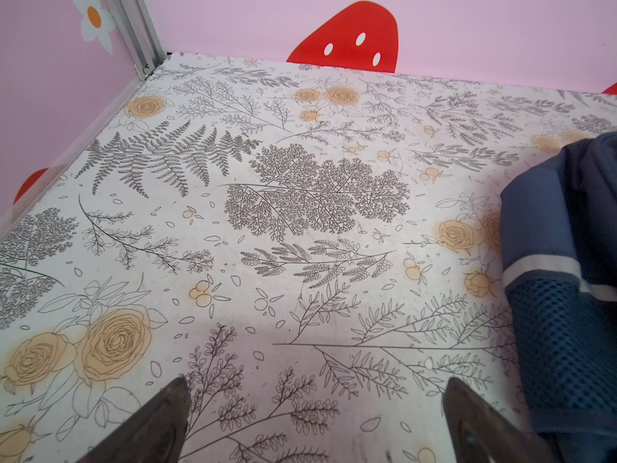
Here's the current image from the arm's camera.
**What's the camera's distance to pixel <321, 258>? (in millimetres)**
186 millimetres

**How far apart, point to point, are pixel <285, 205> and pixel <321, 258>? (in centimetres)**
6 centimetres

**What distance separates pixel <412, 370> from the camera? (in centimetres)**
14 centimetres

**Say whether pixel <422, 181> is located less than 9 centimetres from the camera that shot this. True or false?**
false

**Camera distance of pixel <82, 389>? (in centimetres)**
14 centimetres

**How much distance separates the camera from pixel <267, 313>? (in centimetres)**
16 centimetres

